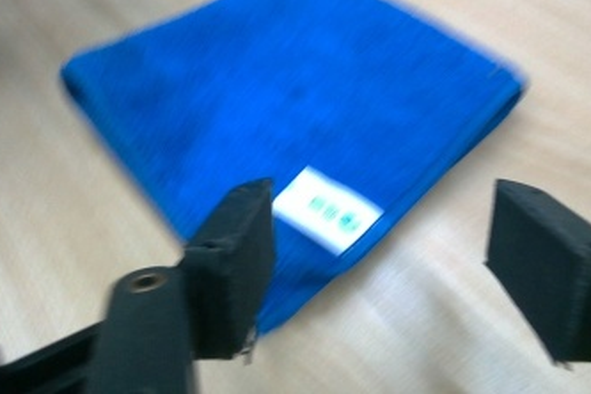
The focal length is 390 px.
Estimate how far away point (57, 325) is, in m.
0.140
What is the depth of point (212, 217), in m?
0.079
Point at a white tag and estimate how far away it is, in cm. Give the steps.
Location: (320, 206)
Edges: (309, 235), (342, 184)
Span in pixels = √((342 − 309)² + (235 − 184)²) = 61 px
Actual span ≈ 2.3 cm
Distance from the camera = focal length × actual span ÷ span in pixels = 390 × 2.3 ÷ 61 = 14.7 cm
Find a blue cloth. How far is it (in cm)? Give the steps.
Location: (295, 78)
Edges: (158, 207), (396, 8)
Span in pixels = √((396 − 158)² + (207 − 8)²) = 310 px
Actual span ≈ 14.2 cm
Distance from the camera = focal length × actual span ÷ span in pixels = 390 × 14.2 ÷ 310 = 17.9 cm
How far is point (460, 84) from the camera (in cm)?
16.2
